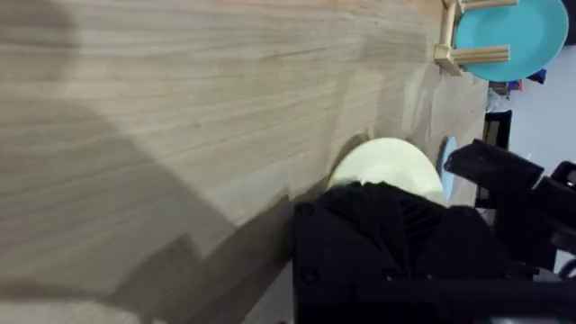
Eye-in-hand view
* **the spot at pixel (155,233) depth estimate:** 10.3 cm
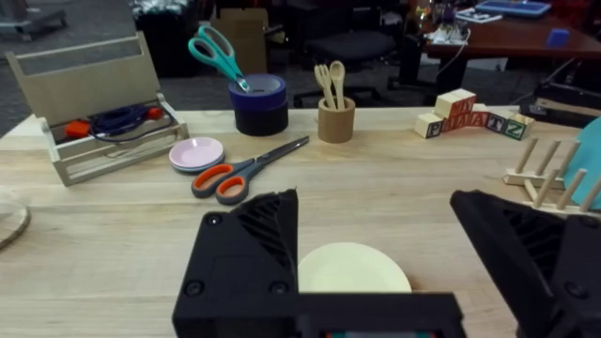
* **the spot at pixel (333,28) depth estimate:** 225.7 cm
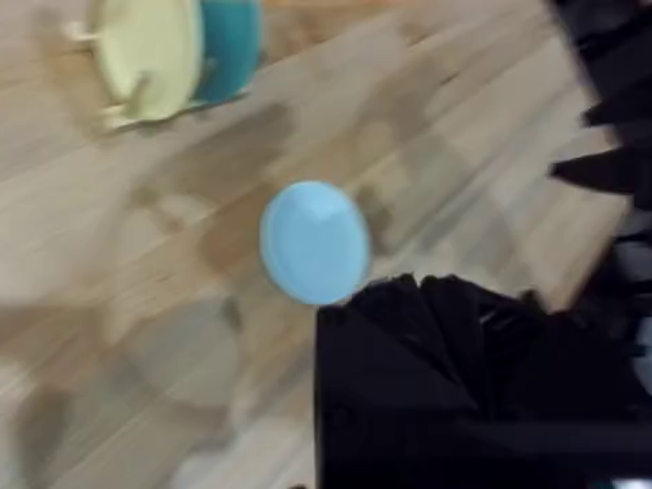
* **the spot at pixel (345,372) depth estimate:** 13.9 cm
